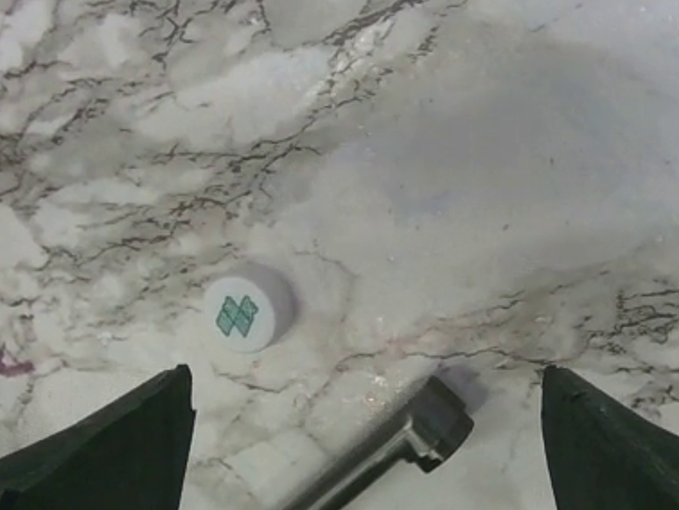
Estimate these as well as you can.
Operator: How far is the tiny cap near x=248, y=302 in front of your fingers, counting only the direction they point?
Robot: Something like 7.1 cm.
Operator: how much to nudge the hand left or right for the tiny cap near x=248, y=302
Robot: Probably 4.2 cm to the left.
